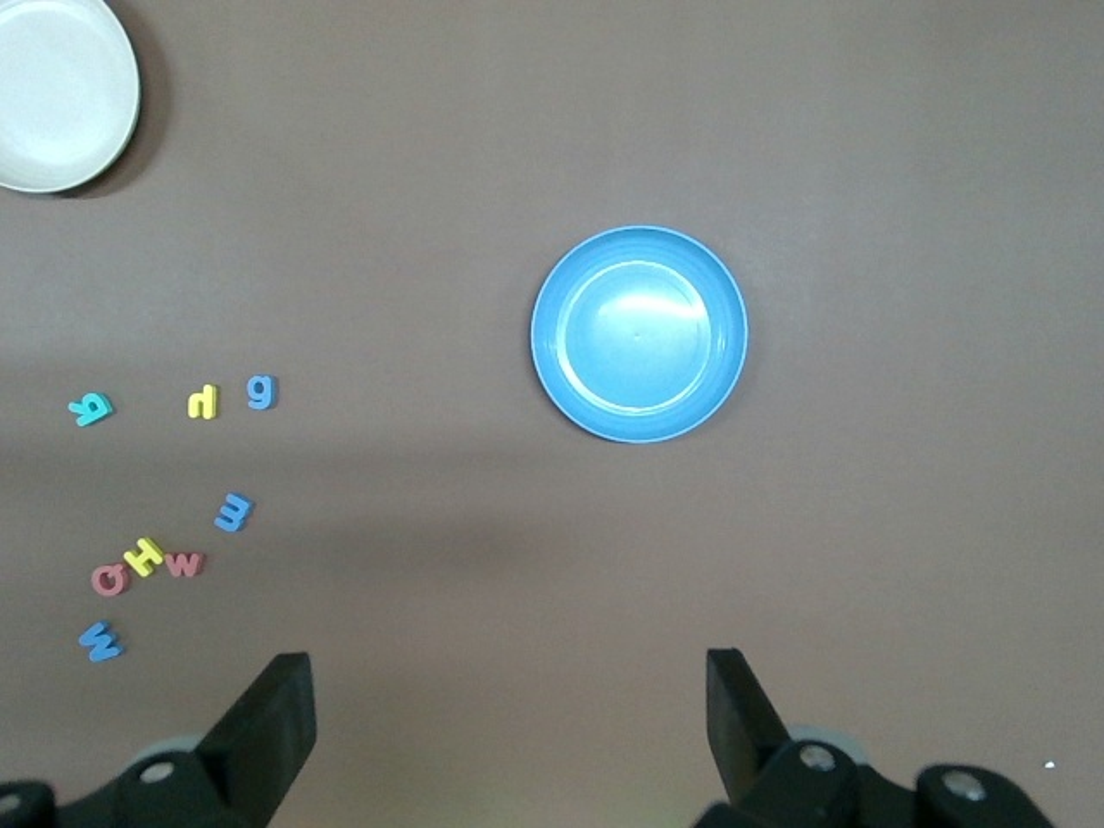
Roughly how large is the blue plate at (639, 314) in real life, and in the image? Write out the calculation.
True span: about 19.8 cm
Edges: (639, 226), (639, 442)
Span in the image = 442 - 226 = 216 px
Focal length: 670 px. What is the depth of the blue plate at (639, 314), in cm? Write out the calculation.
Depth = focal length * true span / span in the image = 670 * 19.8 / 216 = 61.4 cm
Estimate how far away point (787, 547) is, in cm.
64.9
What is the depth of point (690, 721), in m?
0.672
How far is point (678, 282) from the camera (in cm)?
62.3
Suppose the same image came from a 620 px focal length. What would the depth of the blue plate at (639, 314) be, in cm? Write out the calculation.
Depth = focal length * true span / span in the image = 620 * 19.8 / 216 = 56.8 cm
